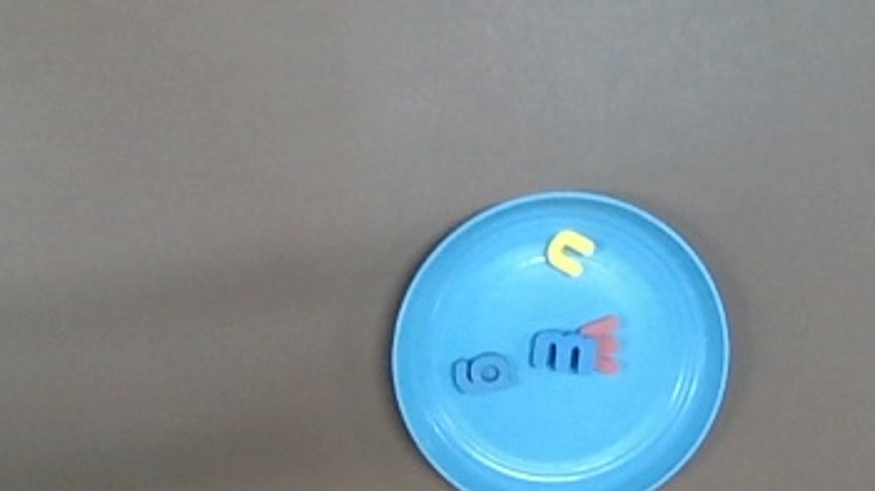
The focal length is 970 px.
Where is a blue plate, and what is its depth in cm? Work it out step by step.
Position in the image: (562, 337)
Opposite edges: (392, 355), (729, 355)
Span in pixels = 729 - 392 = 337 px
Real span ≈ 19.9 cm
Depth = focal length * real span / span in pixels = 970 * 19.9 / 337 = 57.3 cm
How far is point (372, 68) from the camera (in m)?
0.559
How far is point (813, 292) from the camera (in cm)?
58.4
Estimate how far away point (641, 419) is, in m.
0.593
